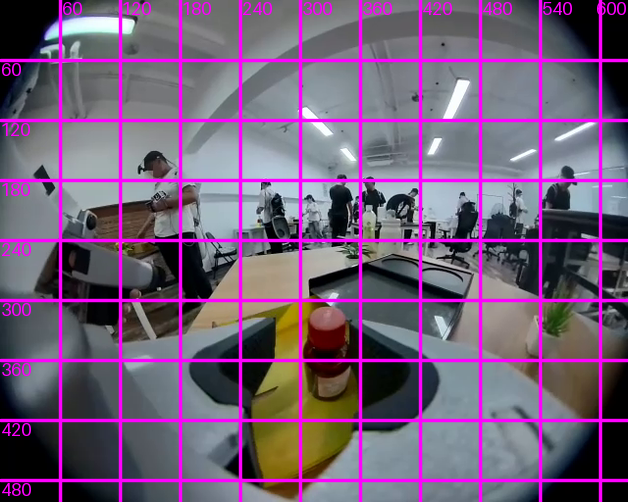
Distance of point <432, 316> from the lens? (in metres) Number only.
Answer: 0.15
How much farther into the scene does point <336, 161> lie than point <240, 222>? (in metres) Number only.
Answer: 2.55
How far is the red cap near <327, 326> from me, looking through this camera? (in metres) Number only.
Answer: 0.10
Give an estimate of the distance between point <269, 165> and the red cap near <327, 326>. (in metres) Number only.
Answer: 4.15
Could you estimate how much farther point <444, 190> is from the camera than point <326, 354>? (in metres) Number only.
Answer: 3.93
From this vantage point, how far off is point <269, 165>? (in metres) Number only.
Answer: 3.46
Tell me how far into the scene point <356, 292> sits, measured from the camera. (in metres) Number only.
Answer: 0.23
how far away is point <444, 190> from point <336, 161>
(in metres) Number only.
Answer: 4.32
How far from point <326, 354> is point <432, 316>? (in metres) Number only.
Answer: 0.15
